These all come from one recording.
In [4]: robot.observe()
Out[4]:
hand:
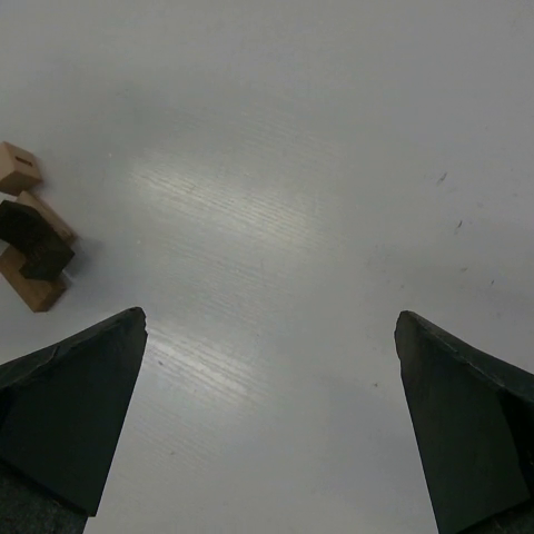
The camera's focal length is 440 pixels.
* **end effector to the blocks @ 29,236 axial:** 151mm
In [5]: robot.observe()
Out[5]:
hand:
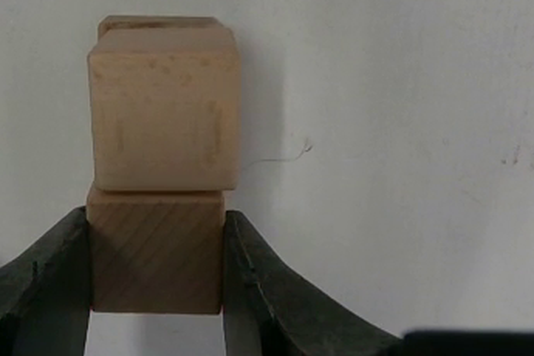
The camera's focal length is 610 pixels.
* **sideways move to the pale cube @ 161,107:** right by 2mm
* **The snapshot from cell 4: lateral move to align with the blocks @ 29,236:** left by 196mm
